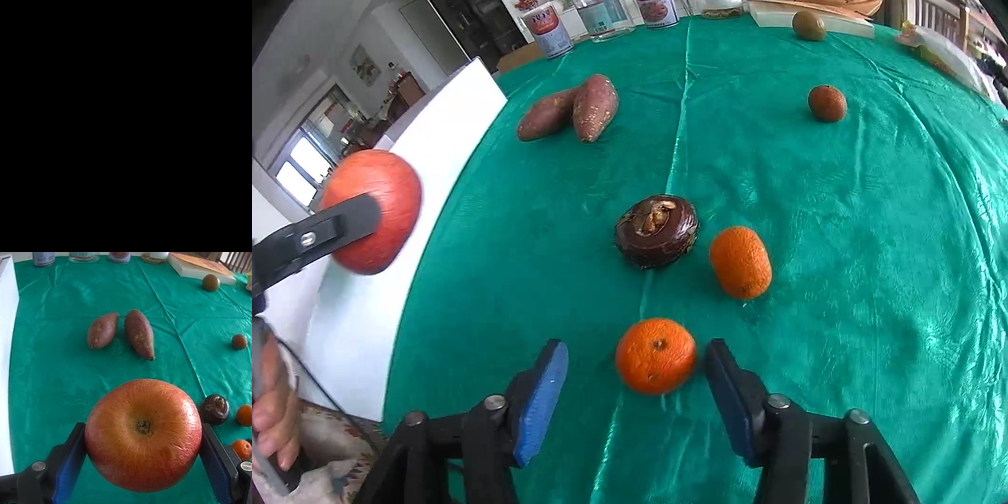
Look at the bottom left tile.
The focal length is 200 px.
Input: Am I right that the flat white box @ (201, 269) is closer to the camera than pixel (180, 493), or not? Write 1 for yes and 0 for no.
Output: 0
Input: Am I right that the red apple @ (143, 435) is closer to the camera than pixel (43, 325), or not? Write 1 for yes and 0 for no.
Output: 1
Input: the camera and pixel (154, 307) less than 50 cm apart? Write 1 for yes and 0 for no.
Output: 1
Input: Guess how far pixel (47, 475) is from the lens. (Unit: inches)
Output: 2.8 in from the camera.
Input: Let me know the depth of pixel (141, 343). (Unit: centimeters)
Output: Roughly 27.8 cm.
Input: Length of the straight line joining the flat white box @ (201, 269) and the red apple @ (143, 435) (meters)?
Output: Around 0.575 m, point to point.
